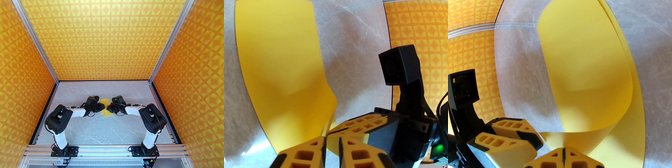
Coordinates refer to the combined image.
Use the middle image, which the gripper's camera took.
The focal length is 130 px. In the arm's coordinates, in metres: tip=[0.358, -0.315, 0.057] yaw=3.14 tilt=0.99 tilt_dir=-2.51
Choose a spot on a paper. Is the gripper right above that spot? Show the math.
Paper: at (278, 59)
Going straight down, the gripper lands at: (288, 122)
Offset right in the picture ≈ -0.011 m
Offset up in the picture ≈ 0.062 m
Picture right, in the arm's axes = (cos(yaw), sin(yaw)) = (cos(3.14), sin(3.14)) = (-1.000, 0.002)
Picture up, in the arm's axes = (-sin(yaw), cos(yaw)) = (-0.002, -1.000)
Move = offset right × picture right + offset up × picture up = -0.011 × (-1.000, 0.002) + 0.062 × (-0.002, -1.000) = (0.011, -0.062) m
Target = tip + move = (0.358, -0.315) + (0.011, -0.062) = (0.369, -0.377) m
Length of the move = √(0.011² + (-0.062)²) = 0.063 m
Lined up (within 0.02 m)? 0.063 ≥ 0.02, so no
